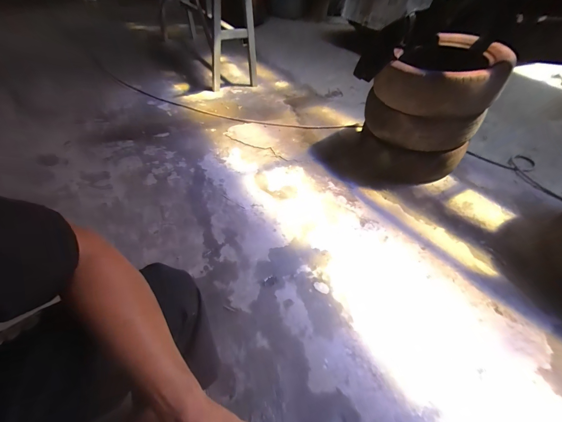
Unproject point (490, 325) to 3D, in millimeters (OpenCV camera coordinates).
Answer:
(712, 388, 876)

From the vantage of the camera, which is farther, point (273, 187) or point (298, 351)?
point (273, 187)

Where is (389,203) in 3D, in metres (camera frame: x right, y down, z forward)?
(0.537, -0.039, 1.273)

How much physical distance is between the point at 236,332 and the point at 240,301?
10.4 cm

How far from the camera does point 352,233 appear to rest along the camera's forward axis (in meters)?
1.12

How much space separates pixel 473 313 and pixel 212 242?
3.248ft

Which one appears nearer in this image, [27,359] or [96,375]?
[27,359]

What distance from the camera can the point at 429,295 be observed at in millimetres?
953

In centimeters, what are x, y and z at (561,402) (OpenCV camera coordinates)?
(79.5, 54.1, 72.8)

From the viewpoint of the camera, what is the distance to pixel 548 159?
1.41 m

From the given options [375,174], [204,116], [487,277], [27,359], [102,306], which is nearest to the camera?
[102,306]

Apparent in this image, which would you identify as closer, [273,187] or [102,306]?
[102,306]

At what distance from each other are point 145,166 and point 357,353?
4.365 ft

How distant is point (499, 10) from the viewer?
1.08m

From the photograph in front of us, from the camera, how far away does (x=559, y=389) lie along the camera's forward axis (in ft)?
2.46

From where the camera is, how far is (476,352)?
828 millimetres

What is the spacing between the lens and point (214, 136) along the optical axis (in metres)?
1.66

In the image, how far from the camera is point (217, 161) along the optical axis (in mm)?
1403

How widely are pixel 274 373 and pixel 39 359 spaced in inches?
21.53

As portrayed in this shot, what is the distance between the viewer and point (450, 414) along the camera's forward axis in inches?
28.06

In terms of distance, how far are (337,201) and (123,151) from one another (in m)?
1.21

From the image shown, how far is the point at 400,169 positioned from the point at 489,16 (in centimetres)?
71.3

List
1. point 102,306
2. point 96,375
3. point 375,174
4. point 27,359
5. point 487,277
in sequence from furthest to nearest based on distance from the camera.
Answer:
point 375,174 > point 487,277 > point 96,375 > point 27,359 > point 102,306
